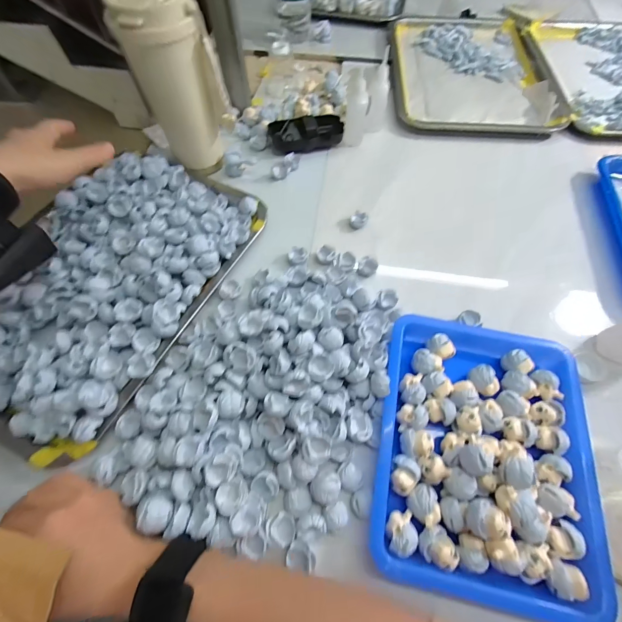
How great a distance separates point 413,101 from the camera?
539mm

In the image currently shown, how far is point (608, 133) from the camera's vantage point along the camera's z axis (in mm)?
476

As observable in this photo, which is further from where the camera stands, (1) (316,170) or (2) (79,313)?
(1) (316,170)

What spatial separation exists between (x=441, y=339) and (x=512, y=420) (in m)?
0.092

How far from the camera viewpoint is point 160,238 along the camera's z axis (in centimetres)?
34.4

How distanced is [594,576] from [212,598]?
272 millimetres

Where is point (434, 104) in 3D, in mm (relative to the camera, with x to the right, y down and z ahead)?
(208, -348, 530)

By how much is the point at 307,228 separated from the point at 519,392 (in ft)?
0.976

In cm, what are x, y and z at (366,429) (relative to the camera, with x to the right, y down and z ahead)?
(4.9, 10.5, 27.8)

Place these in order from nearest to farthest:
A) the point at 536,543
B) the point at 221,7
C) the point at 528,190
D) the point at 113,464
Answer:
1. the point at 536,543
2. the point at 113,464
3. the point at 221,7
4. the point at 528,190

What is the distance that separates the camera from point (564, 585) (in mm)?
224

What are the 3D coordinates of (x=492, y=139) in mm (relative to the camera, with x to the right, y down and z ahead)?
(274, -259, 474)

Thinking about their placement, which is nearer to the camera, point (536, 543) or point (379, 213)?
point (536, 543)

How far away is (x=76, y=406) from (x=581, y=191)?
0.639 m

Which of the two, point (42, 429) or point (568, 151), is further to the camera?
point (568, 151)

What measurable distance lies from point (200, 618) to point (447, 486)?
19.8 centimetres

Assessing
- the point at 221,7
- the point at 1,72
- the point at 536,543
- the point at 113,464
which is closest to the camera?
the point at 536,543

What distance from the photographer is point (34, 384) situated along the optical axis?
274mm

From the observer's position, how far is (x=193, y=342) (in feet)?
1.073

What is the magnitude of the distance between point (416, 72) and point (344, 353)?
58.2cm

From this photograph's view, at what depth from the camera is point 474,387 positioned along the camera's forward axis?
0.968 ft

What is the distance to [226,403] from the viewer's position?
267 millimetres

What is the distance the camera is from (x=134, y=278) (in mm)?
329
